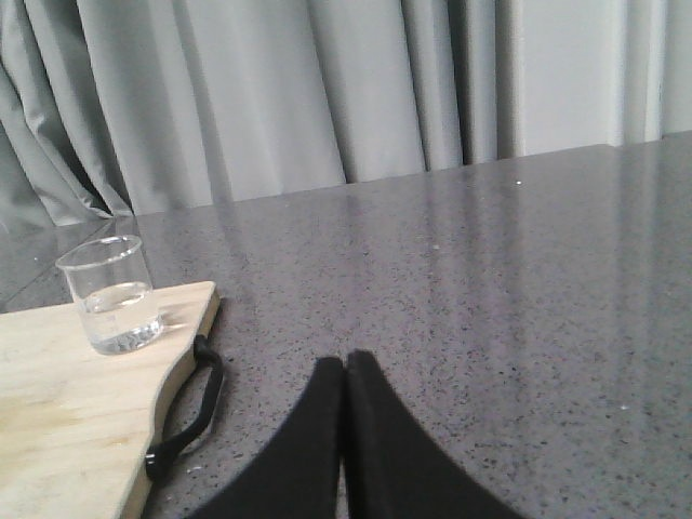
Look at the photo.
Operator: Checking: how far is point (430,260) from my camera right now?
Robot: About 437 mm.
Operator: how far away is point (9,92) from the camera in this shot
Robot: About 646 mm.
Operator: For this photo, is point (448,407) or point (295,152) closer to the camera?
Robot: Point (448,407).
